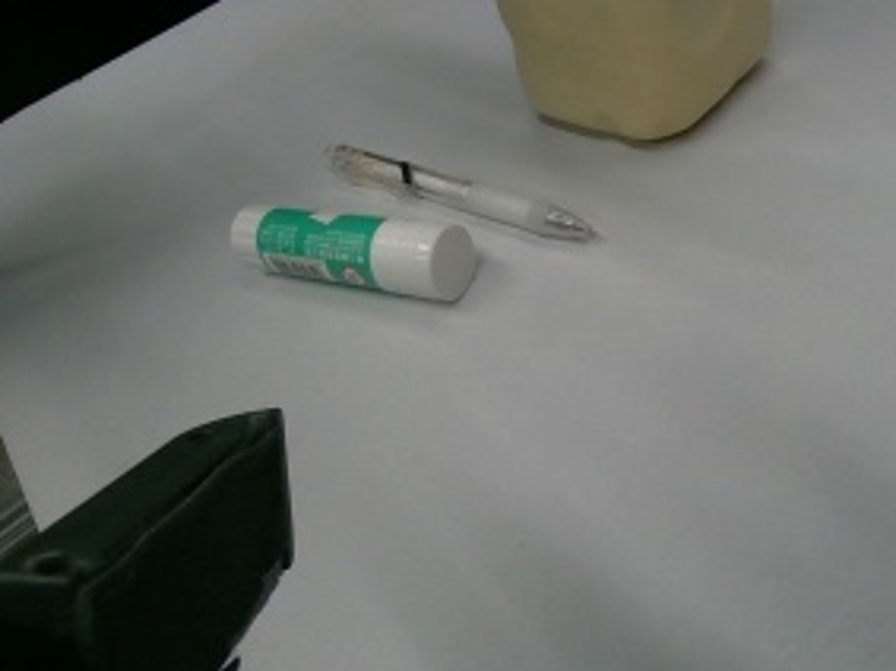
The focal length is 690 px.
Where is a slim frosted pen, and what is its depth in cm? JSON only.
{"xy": [362, 166], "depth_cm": 29.4}
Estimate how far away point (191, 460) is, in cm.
7.6
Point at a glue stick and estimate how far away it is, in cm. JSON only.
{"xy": [400, 257], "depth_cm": 22.7}
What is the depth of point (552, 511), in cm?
18.0
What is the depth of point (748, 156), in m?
0.24
